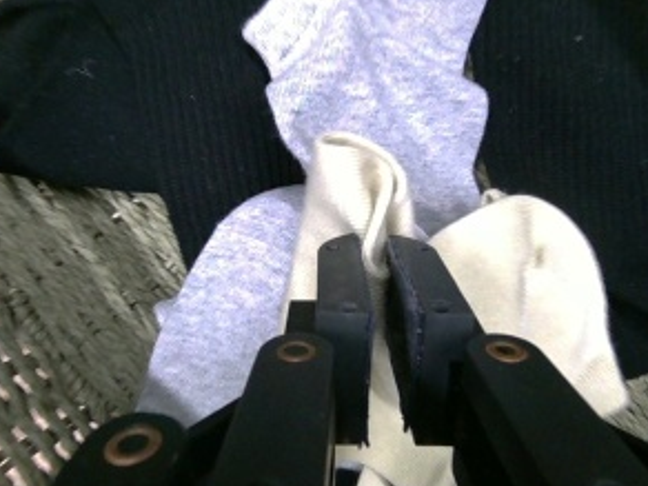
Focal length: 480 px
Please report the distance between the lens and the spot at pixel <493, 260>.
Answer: I'd estimate 11.6cm.
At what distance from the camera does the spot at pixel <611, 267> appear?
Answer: Around 15.2cm.
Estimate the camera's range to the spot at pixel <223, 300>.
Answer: The camera is 13.5cm from the spot at pixel <223, 300>.
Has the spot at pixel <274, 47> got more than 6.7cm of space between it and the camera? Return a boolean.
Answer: True
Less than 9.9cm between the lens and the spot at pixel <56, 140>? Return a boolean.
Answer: False
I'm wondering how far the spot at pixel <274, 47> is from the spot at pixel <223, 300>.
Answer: Estimated: 7.3cm.
